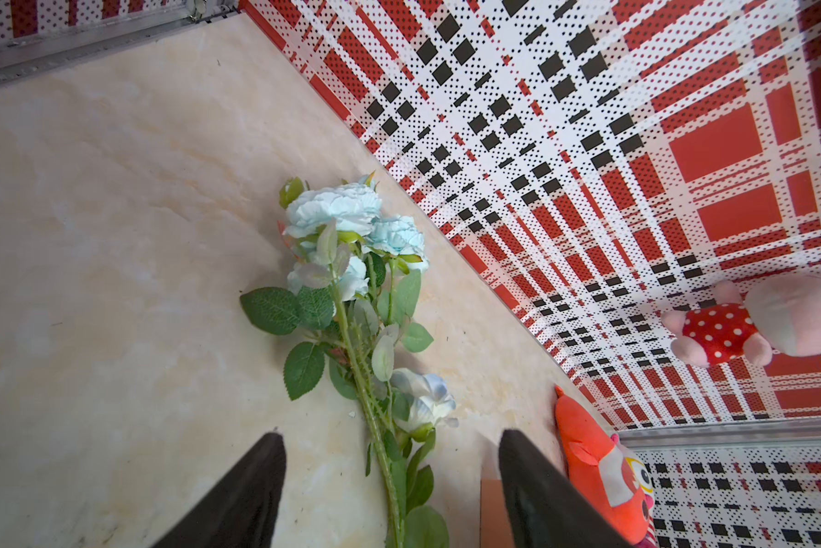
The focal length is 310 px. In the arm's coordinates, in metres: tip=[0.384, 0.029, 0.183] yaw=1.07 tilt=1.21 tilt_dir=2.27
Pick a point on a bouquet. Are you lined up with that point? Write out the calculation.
Bouquet: pixel (348, 299)
Where the gripper would land, going straight down: (209, 472)
Offset right in the picture: about 0.054 m
Offset up in the picture: about 0.115 m
Picture right, in the arm's axes = (cos(yaw), sin(yaw)) = (cos(1.07), sin(1.07)) = (0.480, 0.877)
Picture up, in the arm's axes = (-sin(yaw), cos(yaw)) = (-0.877, 0.480)
Move = offset right * picture right + offset up * picture up = 0.054 * (0.480, 0.877) + 0.115 * (-0.877, 0.480) = (-0.075, 0.103) m
New position = tip + move = (0.384, 0.029) + (-0.075, 0.103) = (0.309, 0.132) m
Length of the move = sqrt((-0.075)^2 + 0.103^2) = 0.127 m
Lined up (within 0.02 m)? 0.127 >= 0.02, so no
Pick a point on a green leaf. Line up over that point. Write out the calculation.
Green leaf: pixel (268, 303)
Where the gripper would land, going straight down: (209, 472)
Offset right in the picture: about 0.003 m
Offset up in the picture: about 0.107 m
Picture right, in the arm's axes = (cos(yaw), sin(yaw)) = (cos(1.07), sin(1.07)) = (0.480, 0.877)
Picture up, in the arm's axes = (-sin(yaw), cos(yaw)) = (-0.877, 0.480)
Move = offset right * picture right + offset up * picture up = 0.003 * (0.480, 0.877) + 0.107 * (-0.877, 0.480) = (-0.092, 0.054) m
New position = tip + move = (0.384, 0.029) + (-0.092, 0.054) = (0.292, 0.083) m
Length of the move = sqrt((-0.092)^2 + 0.054^2) = 0.107 m
Lined up to begin with (within 0.02 m)? 0.107 >= 0.02, so no
